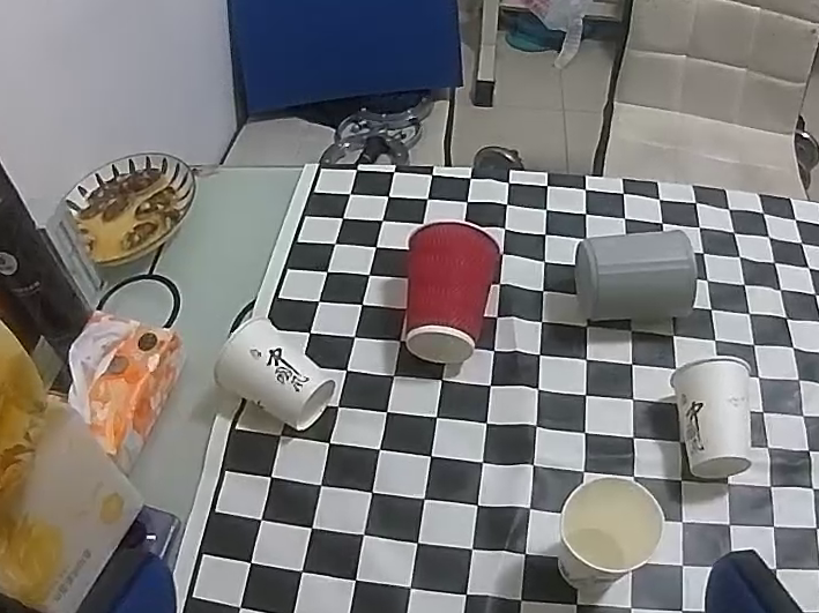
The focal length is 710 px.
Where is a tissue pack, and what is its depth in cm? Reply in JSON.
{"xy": [126, 374], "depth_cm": 61.7}
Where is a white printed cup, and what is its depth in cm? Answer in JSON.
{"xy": [714, 416], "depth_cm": 58.5}
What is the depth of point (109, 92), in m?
0.877
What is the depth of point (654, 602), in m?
0.554
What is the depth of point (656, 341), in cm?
70.5
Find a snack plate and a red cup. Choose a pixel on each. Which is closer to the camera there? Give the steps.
Snack plate: pixel (128, 204), depth ≈ 80.8 cm
Red cup: pixel (451, 290), depth ≈ 65.4 cm
Comparison: 65.4 < 80.8
Answer: red cup
